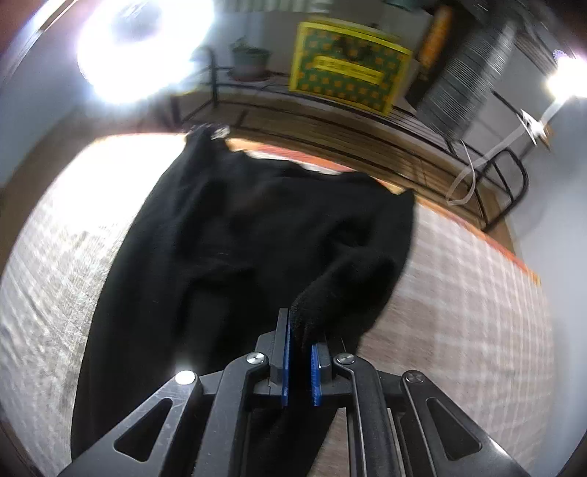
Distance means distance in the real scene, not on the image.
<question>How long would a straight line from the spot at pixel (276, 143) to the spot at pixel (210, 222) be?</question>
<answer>~71.7 centimetres</answer>
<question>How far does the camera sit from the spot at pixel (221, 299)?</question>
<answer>~17.6 centimetres</answer>
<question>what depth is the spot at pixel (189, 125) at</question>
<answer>~81.5 centimetres</answer>
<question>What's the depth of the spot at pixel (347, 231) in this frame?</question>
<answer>~22.3 centimetres</answer>
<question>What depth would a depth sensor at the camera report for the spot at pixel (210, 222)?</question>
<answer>~21.5 centimetres</answer>
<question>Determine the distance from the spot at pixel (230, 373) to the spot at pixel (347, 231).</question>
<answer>~18.5 centimetres</answer>
